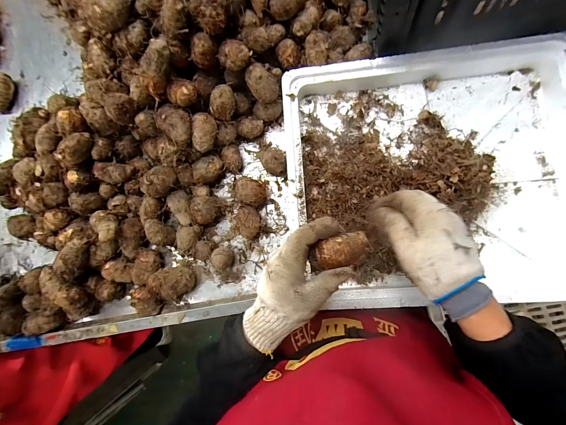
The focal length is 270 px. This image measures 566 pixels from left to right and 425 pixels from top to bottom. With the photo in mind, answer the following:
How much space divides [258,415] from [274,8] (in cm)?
51.5

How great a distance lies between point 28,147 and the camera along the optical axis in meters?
0.489

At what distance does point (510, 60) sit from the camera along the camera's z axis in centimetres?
42.7

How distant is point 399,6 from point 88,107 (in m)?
0.486

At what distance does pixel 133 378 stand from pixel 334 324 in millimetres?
1172

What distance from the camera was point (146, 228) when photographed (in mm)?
459

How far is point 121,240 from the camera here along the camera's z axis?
472 mm

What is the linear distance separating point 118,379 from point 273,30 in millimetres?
1271

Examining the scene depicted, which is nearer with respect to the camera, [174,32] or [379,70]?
[174,32]

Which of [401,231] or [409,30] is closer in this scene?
[401,231]

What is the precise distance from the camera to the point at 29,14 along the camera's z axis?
1.920ft

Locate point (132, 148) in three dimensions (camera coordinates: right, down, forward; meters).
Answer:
(-0.278, -0.117, 0.502)

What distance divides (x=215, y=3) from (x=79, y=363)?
71.7cm

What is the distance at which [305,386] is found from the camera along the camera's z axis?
220 mm

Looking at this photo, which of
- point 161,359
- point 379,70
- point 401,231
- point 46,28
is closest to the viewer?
point 401,231

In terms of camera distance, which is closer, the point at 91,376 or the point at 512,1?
the point at 512,1

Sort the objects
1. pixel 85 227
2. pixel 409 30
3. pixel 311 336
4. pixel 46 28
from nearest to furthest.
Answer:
pixel 311 336
pixel 409 30
pixel 85 227
pixel 46 28

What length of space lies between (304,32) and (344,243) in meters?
0.359

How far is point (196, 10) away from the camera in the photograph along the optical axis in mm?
383

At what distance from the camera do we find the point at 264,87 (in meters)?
0.431

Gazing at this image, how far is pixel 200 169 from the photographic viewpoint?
469 millimetres

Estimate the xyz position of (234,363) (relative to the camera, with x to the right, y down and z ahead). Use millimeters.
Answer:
(-52, 160, 289)

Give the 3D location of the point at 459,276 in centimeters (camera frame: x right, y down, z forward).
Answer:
(16.9, 6.1, 26.0)
